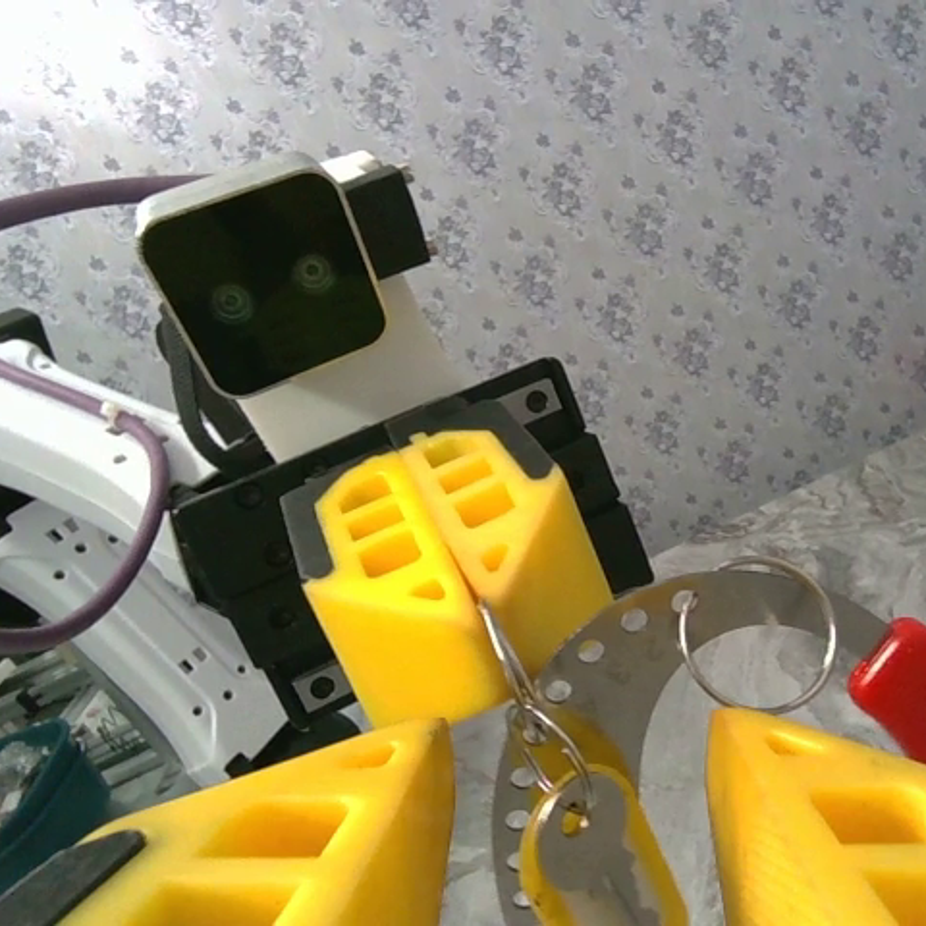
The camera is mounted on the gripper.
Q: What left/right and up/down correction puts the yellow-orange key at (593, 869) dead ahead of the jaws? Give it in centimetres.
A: right by 0.2 and down by 1.7
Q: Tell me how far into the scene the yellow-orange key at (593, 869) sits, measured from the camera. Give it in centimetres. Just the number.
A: 9.7
